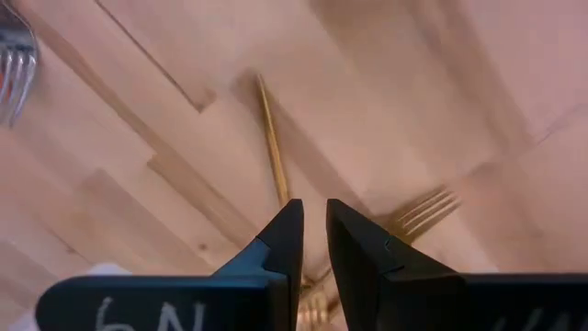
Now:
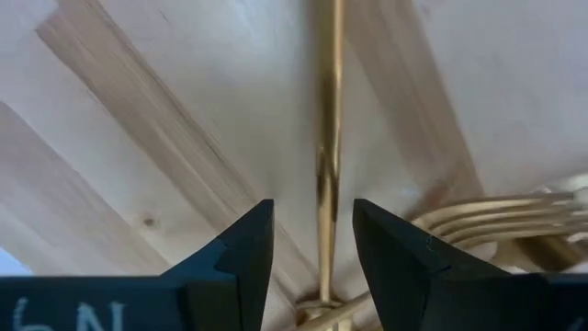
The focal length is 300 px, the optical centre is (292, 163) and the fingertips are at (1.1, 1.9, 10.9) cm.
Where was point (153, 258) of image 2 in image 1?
[207, 268]
